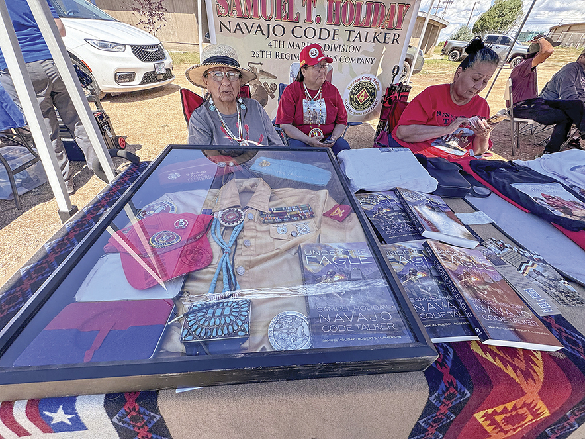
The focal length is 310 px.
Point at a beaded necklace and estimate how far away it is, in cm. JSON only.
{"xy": [314, 99], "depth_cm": 216.2}
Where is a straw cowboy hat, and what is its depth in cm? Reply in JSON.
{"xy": [217, 61], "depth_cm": 154.0}
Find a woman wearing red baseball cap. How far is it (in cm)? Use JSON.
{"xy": [313, 105], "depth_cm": 216.5}
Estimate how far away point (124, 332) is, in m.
0.775
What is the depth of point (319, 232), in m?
1.047
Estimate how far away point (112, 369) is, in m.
0.710
